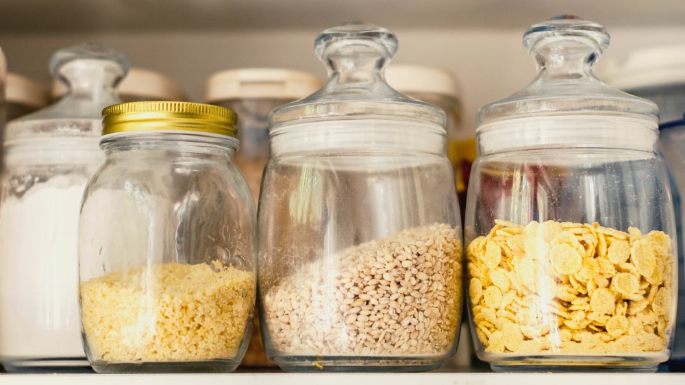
The estimated depth of the jar with gold lid at (167, 243) from the camera is 59.3 cm.
The estimated depth of the jar of barley at (359, 220) from the camera is 59.4 cm.
The estimated depth of the jar of cornflakes at (569, 219) from the camera is 58.1 cm.
The jar with gold lid at (167, 243) measures 9.7 cm across.
The estimated width of the jar of barley at (359, 220) is 10.9 cm.
The longest side of the jar with gold lid at (167, 243) is approximately 14.8 cm.
The distance separating the jar with gold lid at (167, 243) and the jar of barley at (359, 220) is roughly 10.6 cm.
At its longest, the jar of cornflakes at (569, 219) measures roughly 19.1 cm.
